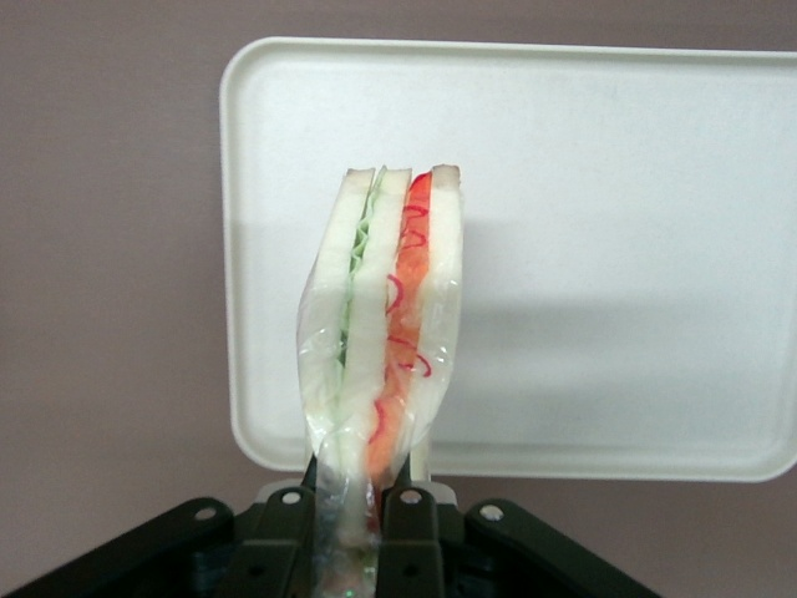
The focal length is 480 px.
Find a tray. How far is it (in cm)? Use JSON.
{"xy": [629, 333], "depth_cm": 31.2}
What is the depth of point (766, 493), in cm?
33.0
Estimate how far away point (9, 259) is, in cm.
30.8
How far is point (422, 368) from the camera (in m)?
0.14
